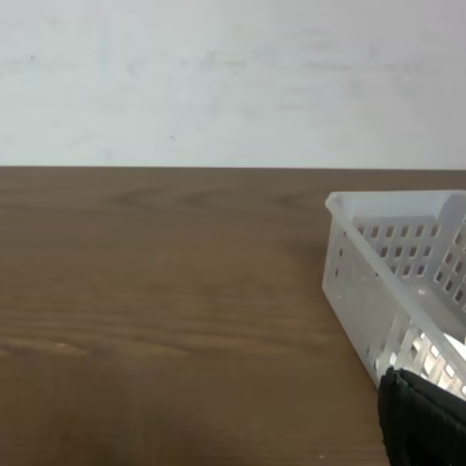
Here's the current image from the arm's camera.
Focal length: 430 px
* **required lateral move for the basket @ x=440, y=270:** right
* **the basket @ x=440, y=270 forward separation from the jaw tips along the approach axis:** 0.257 meters
